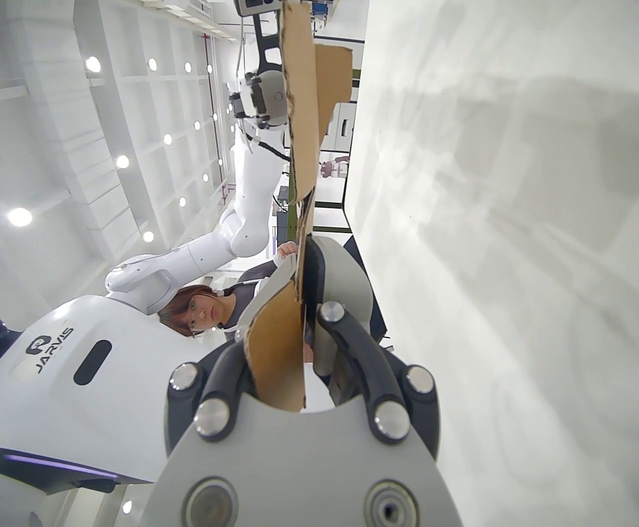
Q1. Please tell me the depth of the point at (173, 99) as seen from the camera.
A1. approx. 449.5cm

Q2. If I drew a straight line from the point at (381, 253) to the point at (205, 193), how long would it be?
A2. approx. 642.1cm

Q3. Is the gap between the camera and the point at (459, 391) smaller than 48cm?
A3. yes

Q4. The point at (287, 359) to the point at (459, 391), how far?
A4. approx. 19.3cm

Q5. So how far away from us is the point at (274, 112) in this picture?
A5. approx. 24.1cm

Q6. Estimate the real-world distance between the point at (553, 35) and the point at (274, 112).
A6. approx. 21.8cm

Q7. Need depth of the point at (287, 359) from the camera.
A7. approx. 9.0cm

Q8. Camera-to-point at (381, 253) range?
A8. approx. 40.9cm

